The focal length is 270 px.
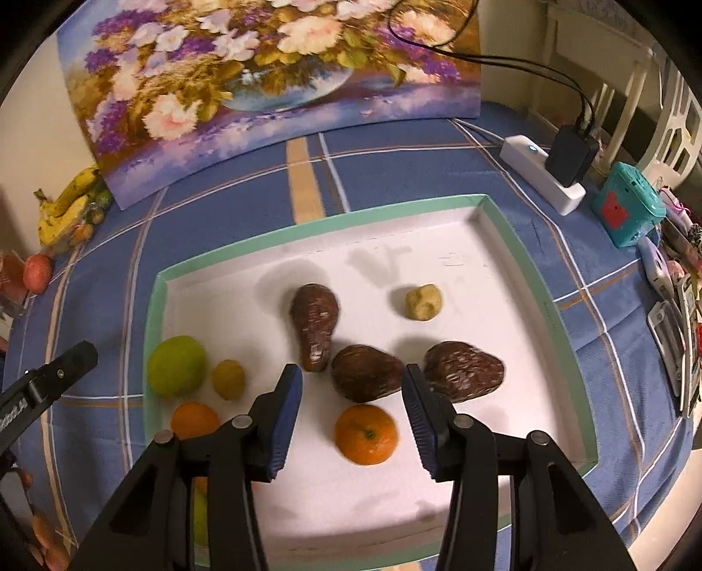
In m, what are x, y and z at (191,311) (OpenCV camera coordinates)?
(-0.135, 0.008, 0.201)

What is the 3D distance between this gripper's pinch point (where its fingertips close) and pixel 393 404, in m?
0.048

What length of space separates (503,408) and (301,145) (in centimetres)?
34.7

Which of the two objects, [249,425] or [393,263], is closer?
[249,425]

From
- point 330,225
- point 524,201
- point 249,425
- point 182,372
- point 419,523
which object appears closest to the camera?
point 249,425

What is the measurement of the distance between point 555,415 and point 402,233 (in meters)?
0.190

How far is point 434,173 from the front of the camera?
0.250 metres

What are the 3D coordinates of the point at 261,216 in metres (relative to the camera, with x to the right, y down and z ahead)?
(-0.084, -0.080, 0.236)

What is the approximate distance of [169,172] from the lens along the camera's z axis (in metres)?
0.288

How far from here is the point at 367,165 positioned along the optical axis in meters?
0.259

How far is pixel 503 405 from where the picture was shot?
15.0 centimetres

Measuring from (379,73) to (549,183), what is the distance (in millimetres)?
248

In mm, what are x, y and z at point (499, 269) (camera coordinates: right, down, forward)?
(122, -26, 194)

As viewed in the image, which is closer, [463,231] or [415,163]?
[463,231]

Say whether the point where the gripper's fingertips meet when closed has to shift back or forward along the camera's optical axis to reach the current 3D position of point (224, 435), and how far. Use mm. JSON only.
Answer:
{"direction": "back", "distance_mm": 62}

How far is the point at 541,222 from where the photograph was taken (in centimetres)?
21.0

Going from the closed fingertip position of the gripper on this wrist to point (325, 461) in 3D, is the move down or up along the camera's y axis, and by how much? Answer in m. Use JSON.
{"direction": "down", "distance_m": 0.063}

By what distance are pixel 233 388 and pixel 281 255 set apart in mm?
110

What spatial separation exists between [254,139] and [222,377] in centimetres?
30.2

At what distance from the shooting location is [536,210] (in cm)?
22.2

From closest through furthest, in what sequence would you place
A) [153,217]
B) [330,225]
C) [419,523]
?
[419,523] < [330,225] < [153,217]

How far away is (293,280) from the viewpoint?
0.205 meters

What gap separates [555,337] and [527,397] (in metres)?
0.046

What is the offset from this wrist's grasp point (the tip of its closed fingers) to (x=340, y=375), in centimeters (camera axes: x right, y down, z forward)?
(-0.6, 0.5, 1.9)

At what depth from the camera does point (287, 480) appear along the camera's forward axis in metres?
0.141

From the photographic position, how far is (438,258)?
20.3 cm
